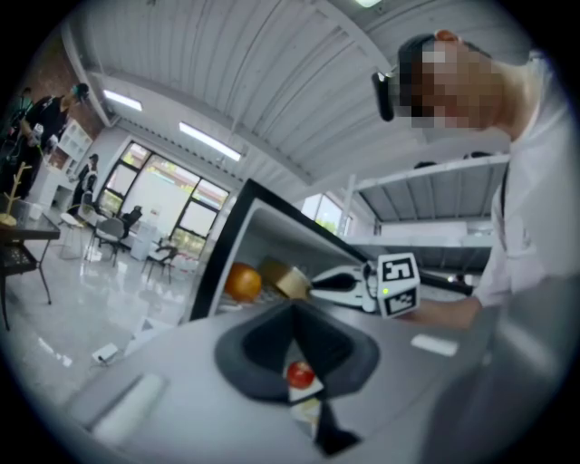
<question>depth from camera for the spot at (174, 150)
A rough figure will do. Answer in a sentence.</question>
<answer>The spot at (174, 150) sits about 2.7 m away.</answer>
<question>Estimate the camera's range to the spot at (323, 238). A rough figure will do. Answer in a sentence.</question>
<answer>I'd estimate 0.3 m.</answer>
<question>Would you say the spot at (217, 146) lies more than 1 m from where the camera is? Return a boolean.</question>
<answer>True</answer>
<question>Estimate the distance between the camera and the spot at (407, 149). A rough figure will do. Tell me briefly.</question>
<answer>Around 1.2 m.</answer>
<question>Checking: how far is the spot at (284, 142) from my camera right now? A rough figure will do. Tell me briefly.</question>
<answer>2.0 m, roughly.</answer>
